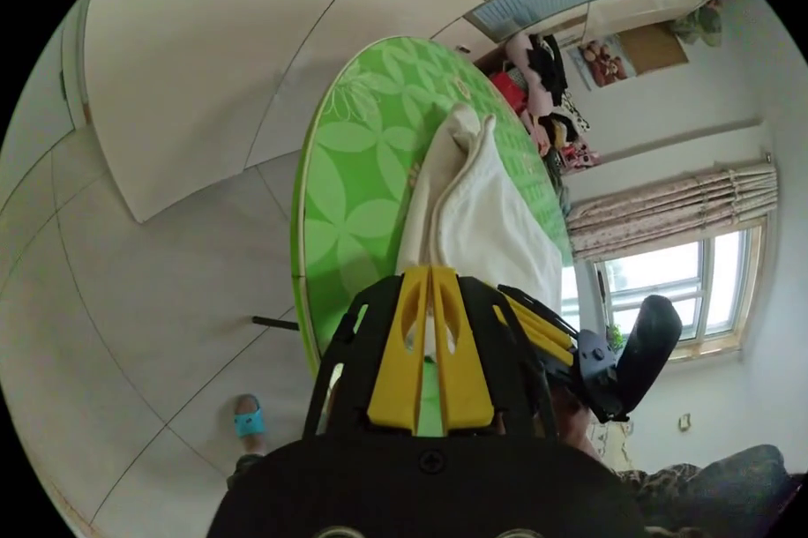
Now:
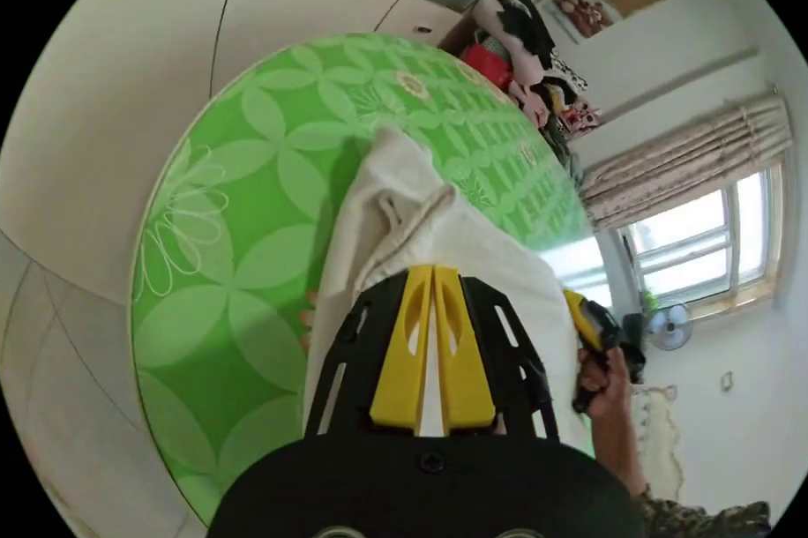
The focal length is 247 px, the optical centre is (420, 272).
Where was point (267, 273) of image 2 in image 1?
[397, 140]
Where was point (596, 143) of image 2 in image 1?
[587, 181]
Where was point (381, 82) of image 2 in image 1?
[447, 80]
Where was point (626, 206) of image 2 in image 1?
[605, 243]
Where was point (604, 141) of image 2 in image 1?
[594, 181]
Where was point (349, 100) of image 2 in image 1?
[432, 83]
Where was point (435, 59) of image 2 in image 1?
[475, 75]
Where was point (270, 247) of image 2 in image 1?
[398, 130]
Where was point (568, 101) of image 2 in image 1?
[569, 139]
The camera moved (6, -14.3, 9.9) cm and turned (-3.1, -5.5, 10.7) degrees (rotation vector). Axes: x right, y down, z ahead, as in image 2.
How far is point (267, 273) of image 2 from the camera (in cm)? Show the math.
Match in image 1: (397, 140)
Lens distortion: too large to triangulate
Estimated depth ≈ 12.7 cm
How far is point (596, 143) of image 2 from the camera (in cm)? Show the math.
Match in image 1: (587, 181)
Lens distortion: too large to triangulate
Estimated depth ≈ 144.0 cm
